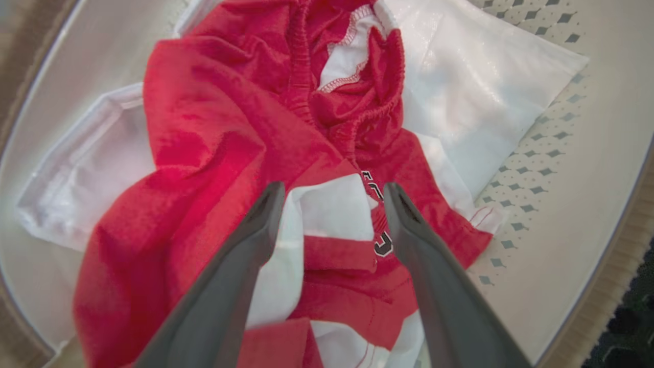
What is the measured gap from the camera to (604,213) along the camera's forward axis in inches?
4.09

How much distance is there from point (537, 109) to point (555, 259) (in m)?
0.102

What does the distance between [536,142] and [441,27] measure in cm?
10.7

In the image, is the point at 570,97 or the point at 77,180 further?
the point at 570,97

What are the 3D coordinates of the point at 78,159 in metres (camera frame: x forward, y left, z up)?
(0.099, 0.103, 0.007)

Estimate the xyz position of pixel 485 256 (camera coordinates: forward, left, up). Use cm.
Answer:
(15.4, -10.0, -5.0)

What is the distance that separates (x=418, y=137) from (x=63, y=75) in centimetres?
30.1

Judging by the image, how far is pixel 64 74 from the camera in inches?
7.95

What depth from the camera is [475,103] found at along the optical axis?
7.13 inches

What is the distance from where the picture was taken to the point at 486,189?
7.07 inches

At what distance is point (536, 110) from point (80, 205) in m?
0.259

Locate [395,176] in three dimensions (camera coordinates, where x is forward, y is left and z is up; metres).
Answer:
(0.184, -0.051, 0.000)

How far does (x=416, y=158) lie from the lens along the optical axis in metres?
0.182

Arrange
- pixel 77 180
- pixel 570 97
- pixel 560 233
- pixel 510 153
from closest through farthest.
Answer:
pixel 77 180
pixel 560 233
pixel 570 97
pixel 510 153

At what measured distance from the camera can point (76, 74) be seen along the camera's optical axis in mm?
203

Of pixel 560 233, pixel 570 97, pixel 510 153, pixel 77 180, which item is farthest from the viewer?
pixel 510 153

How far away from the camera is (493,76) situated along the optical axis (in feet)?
0.574

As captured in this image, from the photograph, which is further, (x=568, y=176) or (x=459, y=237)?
(x=459, y=237)

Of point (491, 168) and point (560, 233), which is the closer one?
point (560, 233)

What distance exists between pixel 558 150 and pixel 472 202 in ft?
0.193

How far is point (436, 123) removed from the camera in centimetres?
18.9

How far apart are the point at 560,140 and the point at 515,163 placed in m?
0.029

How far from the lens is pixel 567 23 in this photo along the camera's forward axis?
0.141 m
